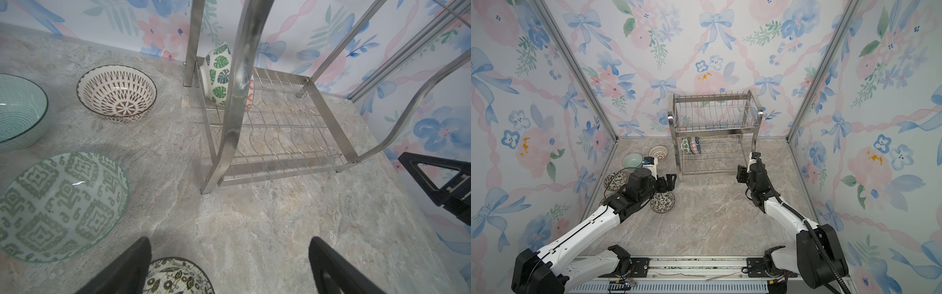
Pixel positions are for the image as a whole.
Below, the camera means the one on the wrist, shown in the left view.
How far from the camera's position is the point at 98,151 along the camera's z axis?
0.912ft

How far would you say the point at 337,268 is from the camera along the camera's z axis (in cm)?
7.2

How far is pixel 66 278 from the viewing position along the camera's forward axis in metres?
0.201

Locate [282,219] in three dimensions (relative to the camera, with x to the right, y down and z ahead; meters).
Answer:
(0.103, 0.131, 0.335)

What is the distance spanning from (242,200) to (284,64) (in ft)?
1.517

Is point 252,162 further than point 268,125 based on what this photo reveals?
No

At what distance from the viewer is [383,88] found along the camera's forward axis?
2.151ft

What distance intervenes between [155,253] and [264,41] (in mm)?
548

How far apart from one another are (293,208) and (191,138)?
10.26 inches

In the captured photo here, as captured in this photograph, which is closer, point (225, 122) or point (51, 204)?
point (225, 122)

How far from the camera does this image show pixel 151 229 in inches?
9.95

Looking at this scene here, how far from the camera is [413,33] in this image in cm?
54.5

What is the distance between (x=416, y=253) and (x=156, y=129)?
2.244ft

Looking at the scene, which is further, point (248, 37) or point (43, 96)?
point (43, 96)

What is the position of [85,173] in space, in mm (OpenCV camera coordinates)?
(-210, 31, 236)

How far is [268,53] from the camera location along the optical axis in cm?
51.9

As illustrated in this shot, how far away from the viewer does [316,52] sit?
546 millimetres

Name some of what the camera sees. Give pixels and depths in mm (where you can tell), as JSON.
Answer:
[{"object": "brown-and-white lattice bowl", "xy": [117, 93], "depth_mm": 319}, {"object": "dark floral bowl", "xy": [175, 277], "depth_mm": 222}, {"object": "pale green bowl", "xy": [17, 112]}, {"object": "green geometric bowl", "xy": [58, 205], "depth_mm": 218}]
